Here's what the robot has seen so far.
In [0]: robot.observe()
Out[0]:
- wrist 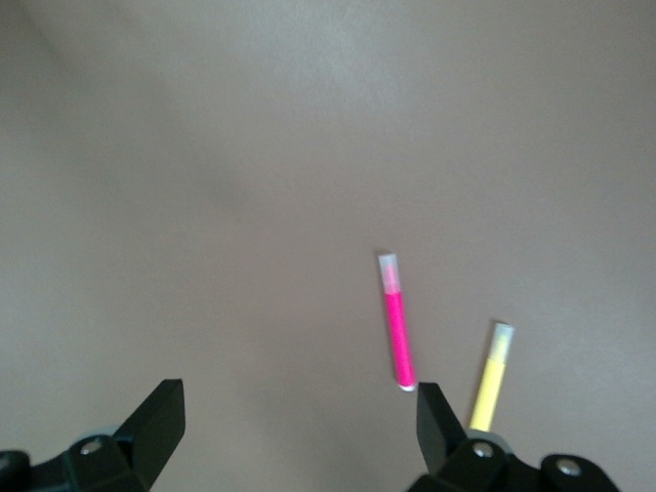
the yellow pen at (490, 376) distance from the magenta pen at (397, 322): 10.3 cm
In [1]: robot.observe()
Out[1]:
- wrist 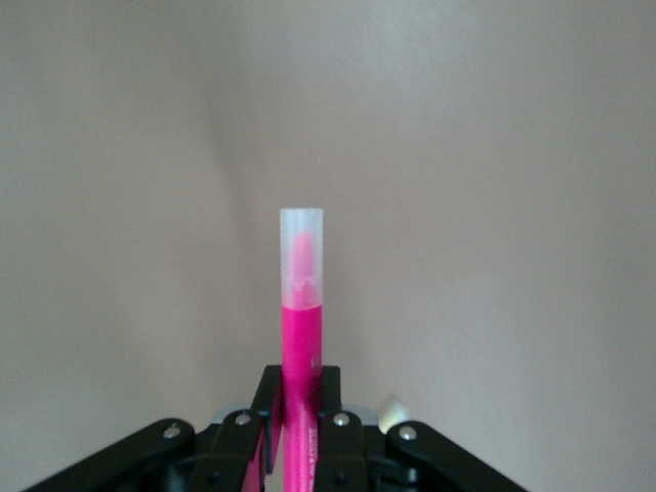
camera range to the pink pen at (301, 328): 14.1 cm
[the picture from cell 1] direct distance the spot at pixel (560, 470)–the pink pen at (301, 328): 36.0 cm
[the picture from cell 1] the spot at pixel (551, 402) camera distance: 34.5 cm
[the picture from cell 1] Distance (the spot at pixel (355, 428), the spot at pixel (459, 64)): 26.0 cm
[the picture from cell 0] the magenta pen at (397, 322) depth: 37.3 cm
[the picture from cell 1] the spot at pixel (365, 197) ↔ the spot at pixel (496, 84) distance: 12.3 cm
